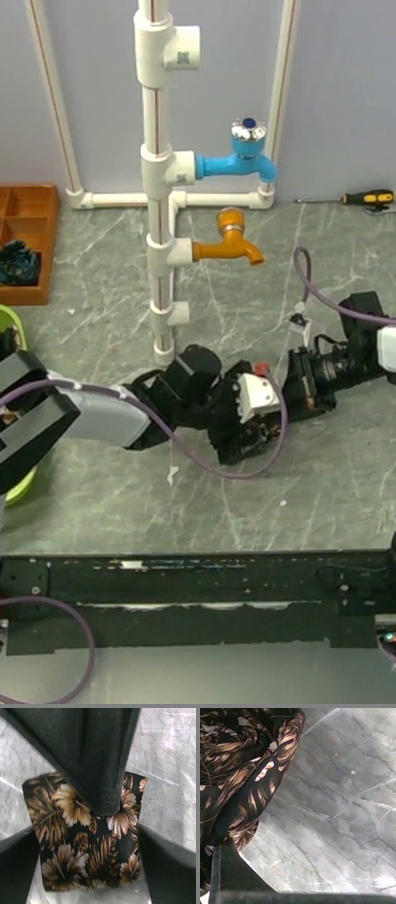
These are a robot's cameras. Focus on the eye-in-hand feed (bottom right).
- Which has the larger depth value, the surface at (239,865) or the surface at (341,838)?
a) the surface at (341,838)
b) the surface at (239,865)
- a) the surface at (341,838)
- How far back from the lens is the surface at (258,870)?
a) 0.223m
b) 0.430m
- a) 0.223m
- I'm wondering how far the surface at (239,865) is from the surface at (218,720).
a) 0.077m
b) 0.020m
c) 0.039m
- a) 0.077m
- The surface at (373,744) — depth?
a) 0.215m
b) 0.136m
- b) 0.136m
